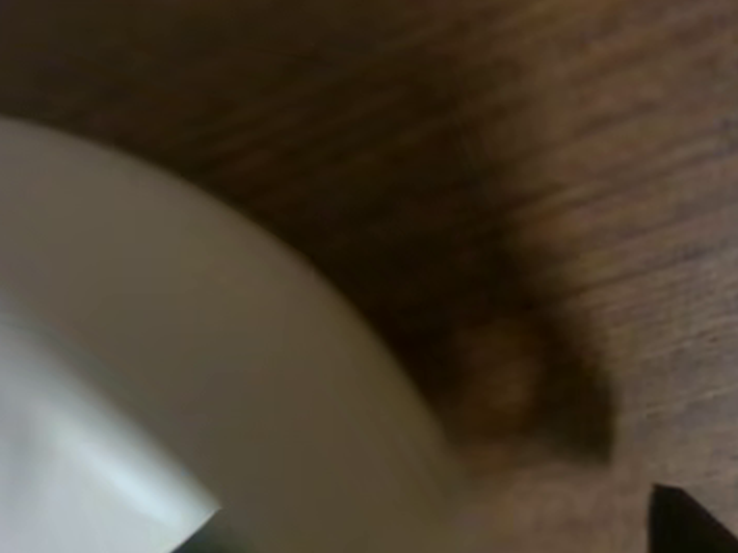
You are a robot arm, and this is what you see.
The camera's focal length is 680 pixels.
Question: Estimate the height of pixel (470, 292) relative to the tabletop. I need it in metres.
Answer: Its height is 0.000 m.

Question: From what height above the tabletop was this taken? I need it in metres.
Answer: It's 0.098 m up.

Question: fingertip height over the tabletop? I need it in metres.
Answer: I'd estimate 0.021 m.

